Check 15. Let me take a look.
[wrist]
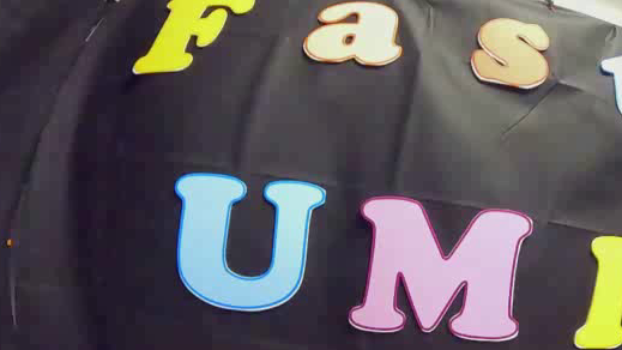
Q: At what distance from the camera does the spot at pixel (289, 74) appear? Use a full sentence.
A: The distance from the camera to the spot at pixel (289, 74) is 918 millimeters.
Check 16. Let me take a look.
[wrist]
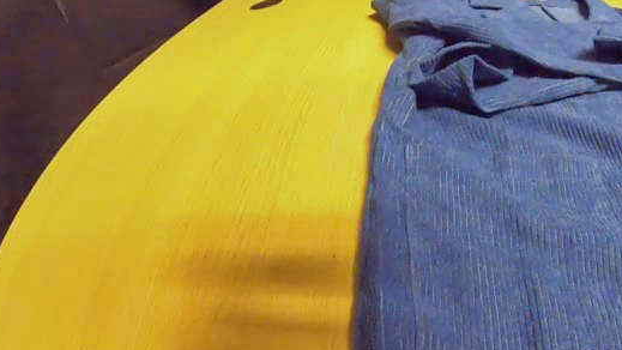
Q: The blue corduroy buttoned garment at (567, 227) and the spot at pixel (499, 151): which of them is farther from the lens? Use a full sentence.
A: Comparing the spot at pixel (499, 151) and the blue corduroy buttoned garment at (567, 227), the more distant object is the spot at pixel (499, 151).
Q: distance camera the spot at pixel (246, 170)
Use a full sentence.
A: The image puts the spot at pixel (246, 170) at a depth of 268 millimeters.
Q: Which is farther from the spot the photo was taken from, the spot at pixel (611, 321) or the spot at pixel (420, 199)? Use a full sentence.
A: Looking at the spot at pixel (611, 321) and the spot at pixel (420, 199), the one further back is the spot at pixel (420, 199).
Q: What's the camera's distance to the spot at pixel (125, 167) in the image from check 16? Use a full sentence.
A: The camera depth at the spot at pixel (125, 167) in the image from check 16 is 325 millimeters.
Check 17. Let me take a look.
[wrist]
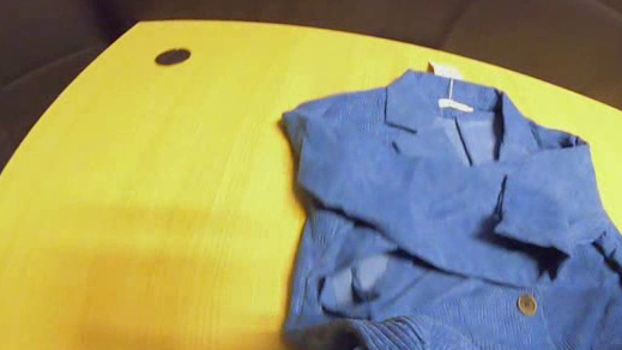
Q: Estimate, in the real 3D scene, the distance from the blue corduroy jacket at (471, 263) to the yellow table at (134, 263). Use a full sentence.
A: Measured in 3D, the distance from the blue corduroy jacket at (471, 263) to the yellow table at (134, 263) is 313 millimeters.
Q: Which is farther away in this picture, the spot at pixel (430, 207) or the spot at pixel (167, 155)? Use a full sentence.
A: Measured from the camera, the farther of the spot at pixel (430, 207) and the spot at pixel (167, 155) is the spot at pixel (167, 155).
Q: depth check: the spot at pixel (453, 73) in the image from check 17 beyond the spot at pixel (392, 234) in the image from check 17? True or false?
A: true
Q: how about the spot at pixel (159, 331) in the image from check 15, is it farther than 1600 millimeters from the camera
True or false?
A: false
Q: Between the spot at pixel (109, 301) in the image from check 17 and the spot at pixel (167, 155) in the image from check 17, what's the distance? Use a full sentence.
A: The spot at pixel (109, 301) in the image from check 17 and the spot at pixel (167, 155) in the image from check 17 sit about 193 millimeters from each other.
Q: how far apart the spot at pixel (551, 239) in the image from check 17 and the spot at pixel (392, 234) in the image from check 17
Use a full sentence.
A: A string stretched from the spot at pixel (551, 239) in the image from check 17 to the spot at pixel (392, 234) in the image from check 17 would measure 164 millimeters.
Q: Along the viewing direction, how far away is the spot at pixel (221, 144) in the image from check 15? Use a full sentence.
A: The camera sees the spot at pixel (221, 144) in the image from check 15 at a depth of 882 millimeters.
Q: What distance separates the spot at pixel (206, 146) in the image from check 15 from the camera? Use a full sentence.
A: From the look of it, the spot at pixel (206, 146) in the image from check 15 is 886 millimeters from the camera.
